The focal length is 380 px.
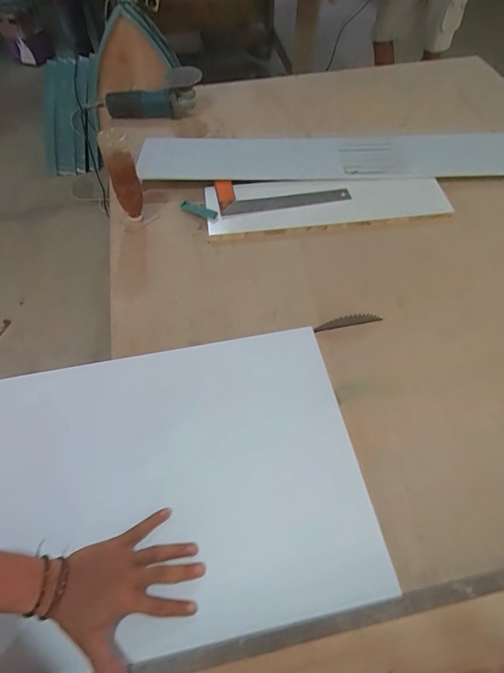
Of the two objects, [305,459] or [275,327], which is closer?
[305,459]

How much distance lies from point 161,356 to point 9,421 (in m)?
0.269

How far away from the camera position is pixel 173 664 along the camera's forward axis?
1.429 feet

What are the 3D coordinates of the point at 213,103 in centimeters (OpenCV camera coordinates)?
(-11.7, -70.8, 114.4)

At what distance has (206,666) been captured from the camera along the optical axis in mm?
433

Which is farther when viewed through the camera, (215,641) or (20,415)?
(20,415)

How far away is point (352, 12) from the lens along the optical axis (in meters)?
1.830

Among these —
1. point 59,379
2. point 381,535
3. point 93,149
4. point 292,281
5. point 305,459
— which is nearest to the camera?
point 381,535

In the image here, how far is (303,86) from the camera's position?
123.9 cm

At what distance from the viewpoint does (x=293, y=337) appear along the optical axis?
65.9cm

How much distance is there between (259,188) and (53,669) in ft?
2.976

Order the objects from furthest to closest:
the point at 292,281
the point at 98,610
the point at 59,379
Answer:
1. the point at 292,281
2. the point at 59,379
3. the point at 98,610

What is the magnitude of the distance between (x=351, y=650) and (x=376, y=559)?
0.338 feet

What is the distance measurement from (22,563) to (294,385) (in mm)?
421

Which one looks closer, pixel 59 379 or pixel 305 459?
pixel 305 459

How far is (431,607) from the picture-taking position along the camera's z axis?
17.94 inches

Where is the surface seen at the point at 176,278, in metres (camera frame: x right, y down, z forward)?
(-0.162, -0.125, 0.808)

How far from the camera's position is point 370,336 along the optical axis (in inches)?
27.15

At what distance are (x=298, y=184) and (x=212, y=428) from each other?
0.604m

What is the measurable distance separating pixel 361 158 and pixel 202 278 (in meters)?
0.508

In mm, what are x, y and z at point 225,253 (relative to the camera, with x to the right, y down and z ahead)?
(-57, -180, 820)

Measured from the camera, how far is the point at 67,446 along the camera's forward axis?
2.098 ft

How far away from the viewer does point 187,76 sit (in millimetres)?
997
